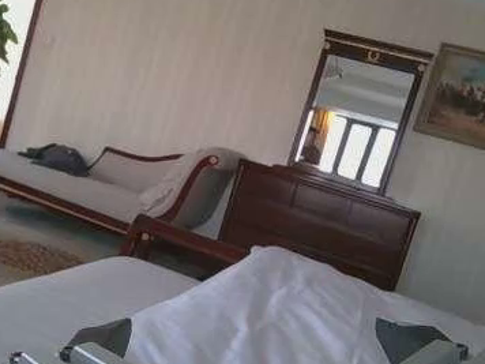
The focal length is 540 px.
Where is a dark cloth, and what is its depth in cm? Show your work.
Pixel: (57, 157)
Opposite edges: (28, 148), (88, 166)
Apparent size = sqrt((88 - 28)^2 + (166 - 148)^2) = 63 px
Physical size: about 47.6 cm
Distance from the camera = focal length * physical size / apparent size = 540 * 47.6 / 63 = 408.0 cm
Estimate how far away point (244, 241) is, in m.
3.391
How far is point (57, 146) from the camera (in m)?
3.935
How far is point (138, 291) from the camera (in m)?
1.572
